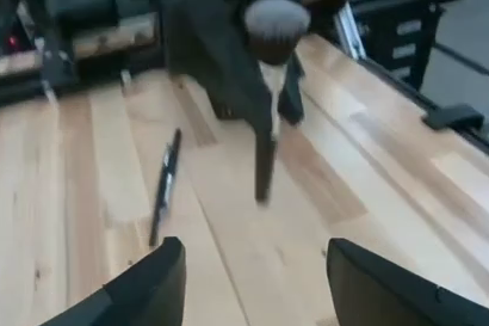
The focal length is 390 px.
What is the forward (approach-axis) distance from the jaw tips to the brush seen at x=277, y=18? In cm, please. 11.1 cm.
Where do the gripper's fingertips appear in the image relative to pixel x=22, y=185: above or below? Below.
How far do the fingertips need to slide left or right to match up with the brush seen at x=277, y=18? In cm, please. Right by 1.4 cm.
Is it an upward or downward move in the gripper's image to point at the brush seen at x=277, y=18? Up.
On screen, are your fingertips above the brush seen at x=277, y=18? No.
